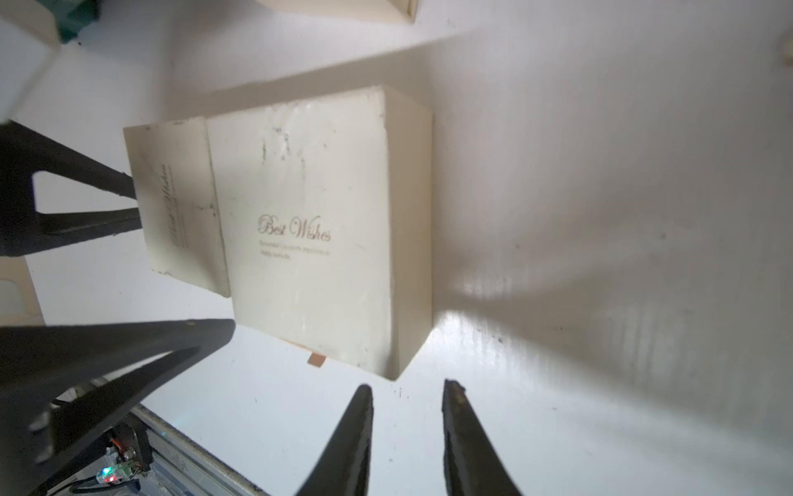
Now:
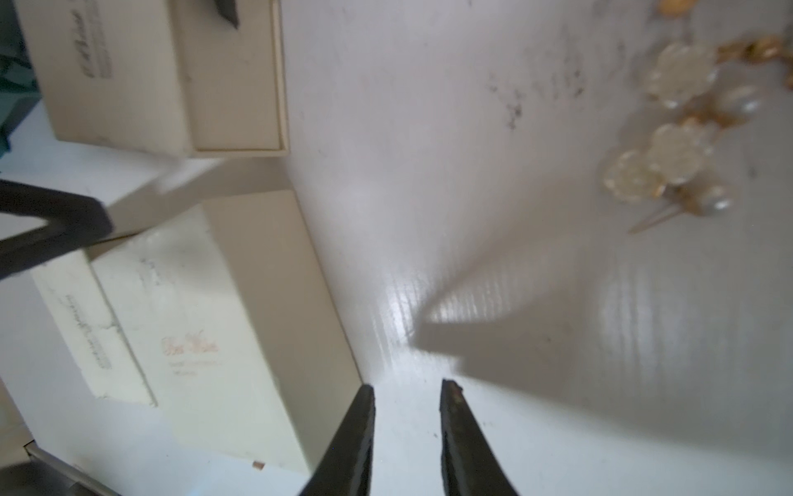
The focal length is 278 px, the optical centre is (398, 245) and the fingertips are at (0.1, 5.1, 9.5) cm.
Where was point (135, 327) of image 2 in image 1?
[234, 197]
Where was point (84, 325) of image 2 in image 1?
[171, 198]
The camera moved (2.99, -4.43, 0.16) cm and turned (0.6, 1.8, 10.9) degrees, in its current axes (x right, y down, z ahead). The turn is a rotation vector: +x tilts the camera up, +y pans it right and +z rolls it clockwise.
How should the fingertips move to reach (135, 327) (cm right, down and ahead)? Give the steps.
Match in image 1: (234, 197)
Lens distortion: small, but non-square pixels can throw off triangulation
Estimated depth ≈ 11.7 cm
Right of the camera ≈ -11.1 cm
Down from the camera ≈ 3.2 cm
Offset = (right, down, depth) − fingertips = (-11.1, 3.2, 11.7) − (0.1, 5.1, 9.5) = (-11.2, -1.9, 2.2) cm
Between the fingers? no
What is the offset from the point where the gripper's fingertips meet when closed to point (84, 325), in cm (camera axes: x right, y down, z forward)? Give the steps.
Match in image 1: (171, 198)
Lens distortion: small, but non-square pixels can throw off triangulation
Estimated depth ≈ 14.2 cm
Right of the camera ≈ -16.1 cm
Down from the camera ≈ 3.8 cm
Offset = (right, down, depth) − fingertips = (-16.1, 3.8, 14.2) − (0.1, 5.1, 9.5) = (-16.2, -1.3, 4.7) cm
Between the fingers? no
